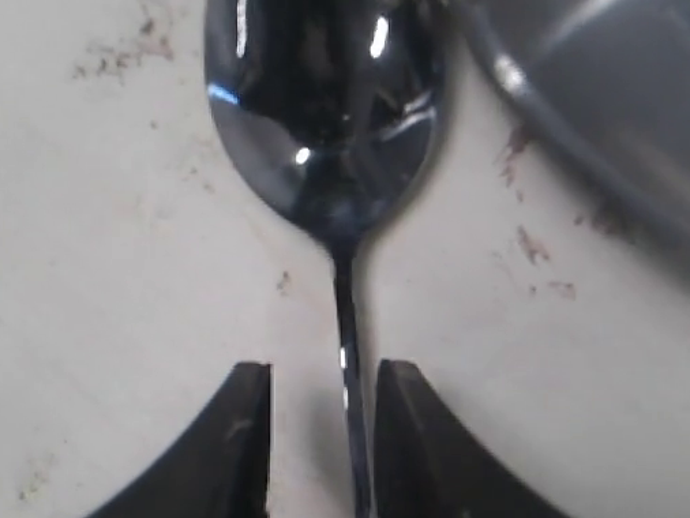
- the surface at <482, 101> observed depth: 4.4 in.
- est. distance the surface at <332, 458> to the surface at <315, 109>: 3.0 in.
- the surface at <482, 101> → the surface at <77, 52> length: 2.7 in.
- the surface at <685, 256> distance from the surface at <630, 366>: 0.9 in.
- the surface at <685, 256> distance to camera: 4.7 in.
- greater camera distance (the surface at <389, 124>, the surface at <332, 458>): The surface at <332, 458>.
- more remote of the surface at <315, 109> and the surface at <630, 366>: The surface at <630, 366>.
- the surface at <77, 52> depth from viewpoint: 4.5 in.
